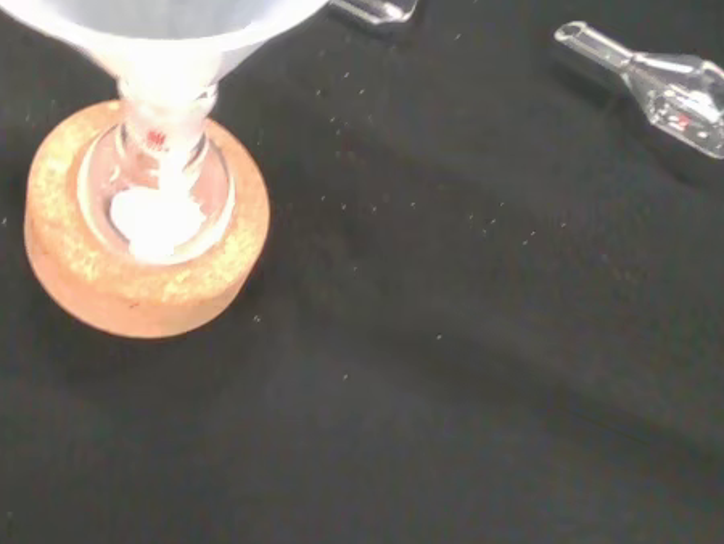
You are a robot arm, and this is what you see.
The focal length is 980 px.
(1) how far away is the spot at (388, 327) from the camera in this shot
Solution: 371 millimetres.
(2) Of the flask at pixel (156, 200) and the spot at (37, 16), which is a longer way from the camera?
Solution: The flask at pixel (156, 200).
